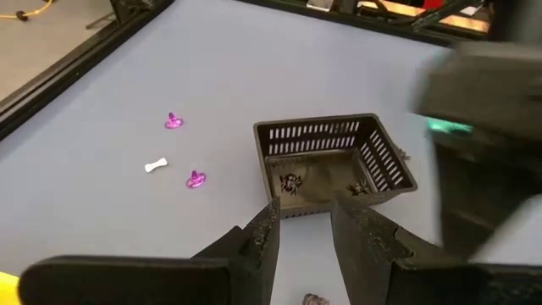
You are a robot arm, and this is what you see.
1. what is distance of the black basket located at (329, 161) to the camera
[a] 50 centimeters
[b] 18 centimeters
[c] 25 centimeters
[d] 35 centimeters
[d] 35 centimeters
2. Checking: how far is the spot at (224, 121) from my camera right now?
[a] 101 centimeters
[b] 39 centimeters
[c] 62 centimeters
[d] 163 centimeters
[b] 39 centimeters
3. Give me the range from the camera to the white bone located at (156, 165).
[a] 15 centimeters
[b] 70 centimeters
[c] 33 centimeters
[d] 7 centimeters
[c] 33 centimeters
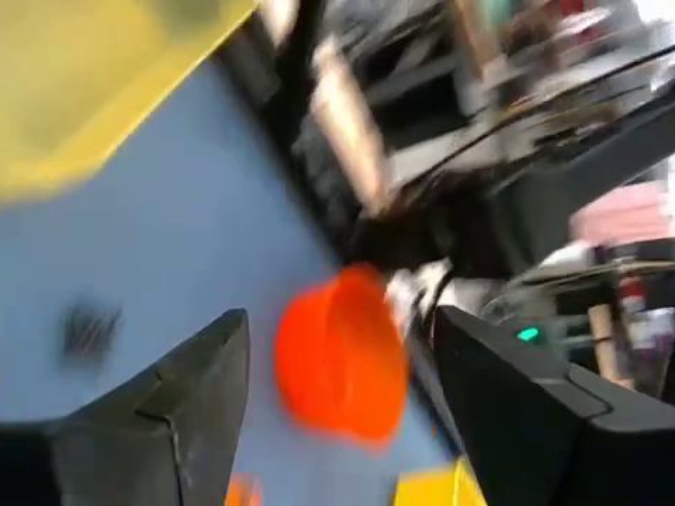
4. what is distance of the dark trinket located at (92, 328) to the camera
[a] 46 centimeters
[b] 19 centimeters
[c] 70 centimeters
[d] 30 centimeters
[b] 19 centimeters
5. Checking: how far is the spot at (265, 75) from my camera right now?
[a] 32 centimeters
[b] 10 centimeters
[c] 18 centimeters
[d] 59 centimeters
[a] 32 centimeters
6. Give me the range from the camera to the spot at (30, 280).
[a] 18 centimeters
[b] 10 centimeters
[a] 18 centimeters
